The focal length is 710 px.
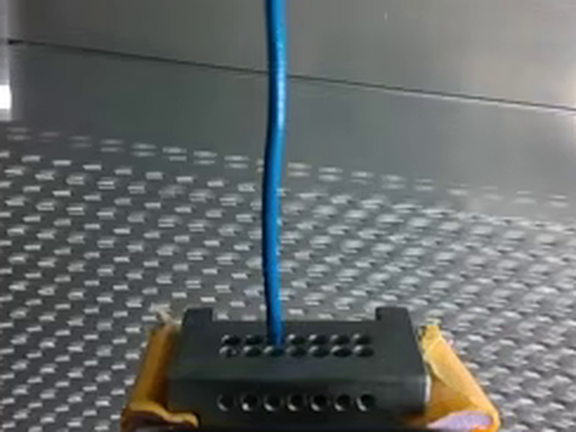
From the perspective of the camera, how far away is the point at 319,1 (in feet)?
1.389

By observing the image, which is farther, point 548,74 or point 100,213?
point 100,213

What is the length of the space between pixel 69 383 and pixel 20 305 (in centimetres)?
6.6

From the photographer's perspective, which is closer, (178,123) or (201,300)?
(178,123)

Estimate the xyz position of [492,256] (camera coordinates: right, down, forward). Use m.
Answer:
(0.130, 0.026, 0.454)

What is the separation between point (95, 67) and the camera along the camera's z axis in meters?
0.443

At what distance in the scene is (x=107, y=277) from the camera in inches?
18.86

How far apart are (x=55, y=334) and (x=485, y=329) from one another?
294mm

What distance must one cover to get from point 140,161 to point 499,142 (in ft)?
0.735

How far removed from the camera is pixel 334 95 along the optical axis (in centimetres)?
43.6

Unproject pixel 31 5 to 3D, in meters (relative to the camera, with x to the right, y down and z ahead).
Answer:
(-0.154, -0.126, 0.437)

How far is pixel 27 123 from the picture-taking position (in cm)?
45.6

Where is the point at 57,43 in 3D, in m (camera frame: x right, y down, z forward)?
(-0.141, -0.105, 0.441)

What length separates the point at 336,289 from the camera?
1.539 ft

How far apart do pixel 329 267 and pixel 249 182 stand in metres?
0.077

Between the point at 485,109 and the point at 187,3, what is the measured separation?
188 mm

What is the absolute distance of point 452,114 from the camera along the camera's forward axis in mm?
434

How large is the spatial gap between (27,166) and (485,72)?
29.3cm

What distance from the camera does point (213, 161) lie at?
453 millimetres

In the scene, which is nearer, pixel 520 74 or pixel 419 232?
pixel 520 74

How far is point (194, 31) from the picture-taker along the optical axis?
433 millimetres
